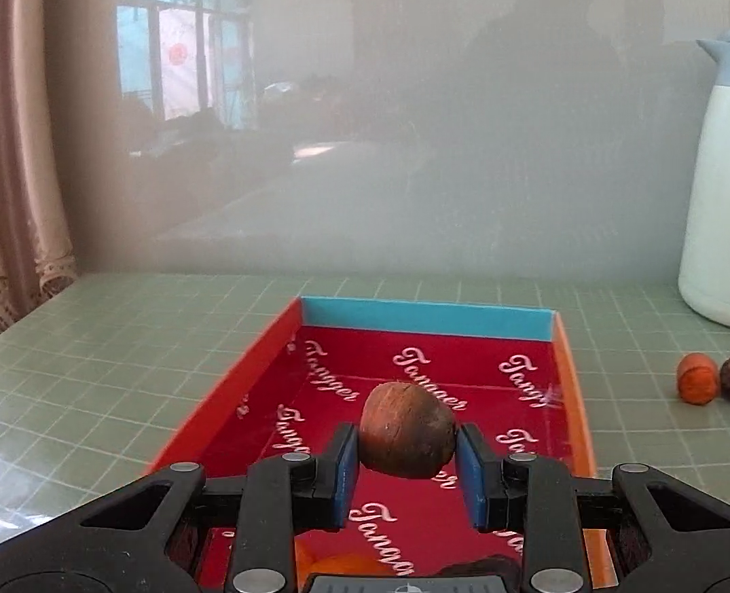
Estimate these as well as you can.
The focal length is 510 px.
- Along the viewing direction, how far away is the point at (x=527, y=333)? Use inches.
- 12.1 in
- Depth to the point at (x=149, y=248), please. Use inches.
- 24.3 in
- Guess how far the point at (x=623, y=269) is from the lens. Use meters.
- 0.486 m
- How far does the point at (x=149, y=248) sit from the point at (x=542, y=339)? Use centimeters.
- 51.0 cm
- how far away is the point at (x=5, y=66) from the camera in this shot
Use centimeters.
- 49.4 cm
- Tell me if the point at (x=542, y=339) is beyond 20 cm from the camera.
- Yep
